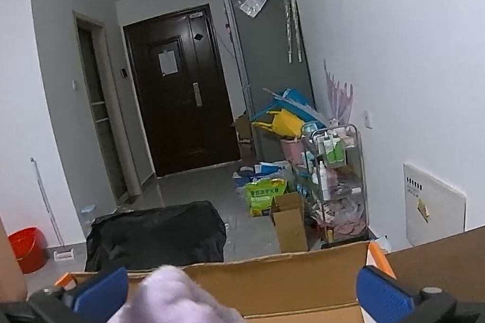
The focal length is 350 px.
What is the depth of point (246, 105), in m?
2.766
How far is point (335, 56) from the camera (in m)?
1.893
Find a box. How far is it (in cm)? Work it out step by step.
Pixel: (288, 210)
Opposite edges: (273, 224), (303, 221)
Apparent span = sqrt((303 - 273)^2 + (224 - 221)^2) = 30 px
Actual span: about 16.7 cm
Depth = focal length * actual span / apparent span = 350 * 16.7 / 30 = 194.8 cm
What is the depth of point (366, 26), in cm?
131.0
